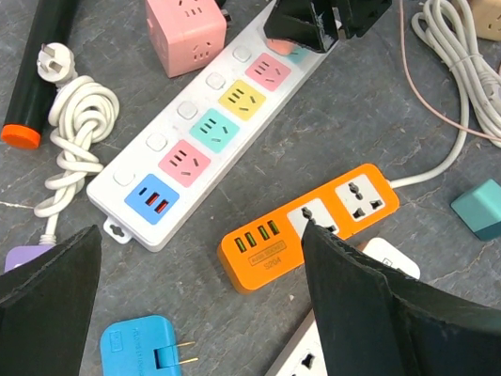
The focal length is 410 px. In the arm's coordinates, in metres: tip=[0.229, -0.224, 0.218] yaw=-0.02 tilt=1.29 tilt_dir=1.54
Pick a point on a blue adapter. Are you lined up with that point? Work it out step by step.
Blue adapter: pixel (140, 363)
Spot straight below the gripper: (192, 306)
Error right in the image ≈ -0.039 m
Error up in the image ≈ -0.044 m
Image right, in the arm's axes = (cos(yaw), sin(yaw)) = (cos(-0.02), sin(-0.02)) = (1.000, -0.020)
Image up, in the arm's axes = (-sin(yaw), cos(yaw)) = (0.020, 1.000)
Move = error right * image right + error up * image up = -0.039 * (1.000, -0.020) + (-0.044) * (0.020, 1.000) = (-0.040, -0.043) m
New position = tip + move = (0.229, -0.224) + (-0.040, -0.043) = (0.189, -0.267) m
Distance to move = sqrt((-0.040)^2 + (-0.043)^2) = 0.059 m
Lined up (within 0.02 m)? 0.059 >= 0.02, so no
